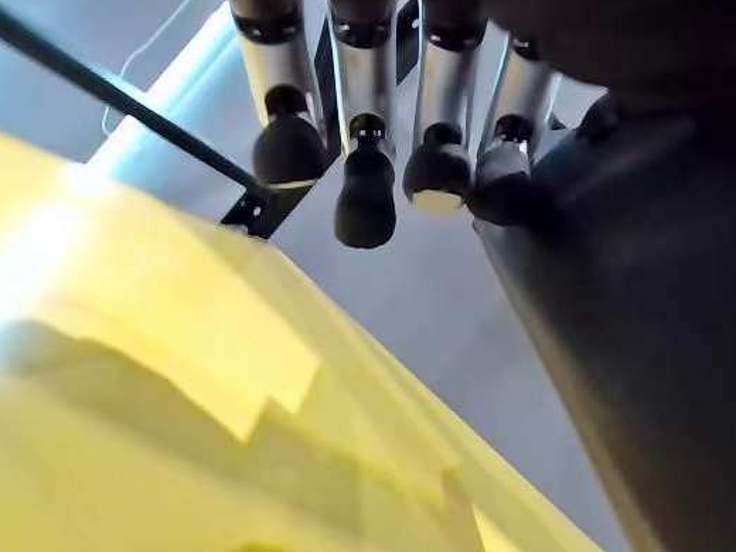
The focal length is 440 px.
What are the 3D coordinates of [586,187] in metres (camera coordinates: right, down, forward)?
(0.042, -0.017, 0.082)

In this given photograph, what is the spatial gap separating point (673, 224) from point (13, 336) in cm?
15.2

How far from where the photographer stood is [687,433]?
0.185 ft

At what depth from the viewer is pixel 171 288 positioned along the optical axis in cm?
18.5

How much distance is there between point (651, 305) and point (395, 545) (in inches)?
4.97

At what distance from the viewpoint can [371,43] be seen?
9.6cm

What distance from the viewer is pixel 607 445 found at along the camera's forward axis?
2.62 inches

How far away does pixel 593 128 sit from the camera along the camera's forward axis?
0.087 m

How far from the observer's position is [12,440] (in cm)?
9.8

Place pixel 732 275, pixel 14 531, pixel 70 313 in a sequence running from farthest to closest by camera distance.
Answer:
pixel 70 313, pixel 14 531, pixel 732 275

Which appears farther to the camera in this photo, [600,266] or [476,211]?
[476,211]

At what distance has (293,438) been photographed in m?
0.157

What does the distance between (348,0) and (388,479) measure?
0.168 m

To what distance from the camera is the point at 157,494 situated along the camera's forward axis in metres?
0.105

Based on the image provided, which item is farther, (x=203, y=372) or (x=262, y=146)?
(x=203, y=372)

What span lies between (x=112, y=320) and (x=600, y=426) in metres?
0.142

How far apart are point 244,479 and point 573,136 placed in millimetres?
122

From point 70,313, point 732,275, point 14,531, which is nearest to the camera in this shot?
point 732,275

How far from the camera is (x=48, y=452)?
4.00 inches

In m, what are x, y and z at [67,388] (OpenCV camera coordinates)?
(-0.076, 0.029, 0.119)

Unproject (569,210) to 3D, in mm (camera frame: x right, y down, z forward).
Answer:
(39, -13, 84)

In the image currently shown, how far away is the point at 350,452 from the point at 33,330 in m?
0.112

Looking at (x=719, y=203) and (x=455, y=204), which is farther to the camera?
(x=455, y=204)
